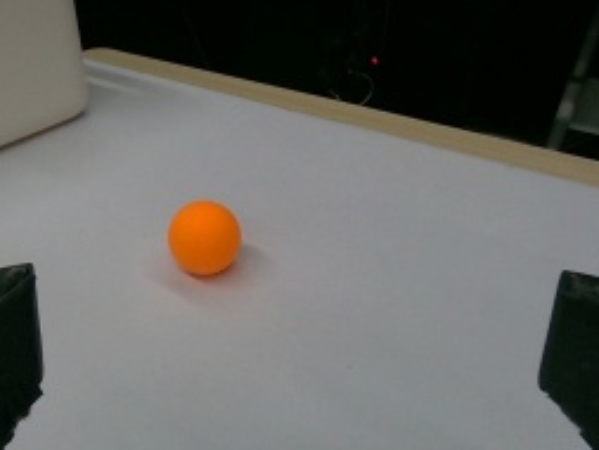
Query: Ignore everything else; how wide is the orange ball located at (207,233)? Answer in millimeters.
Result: 37
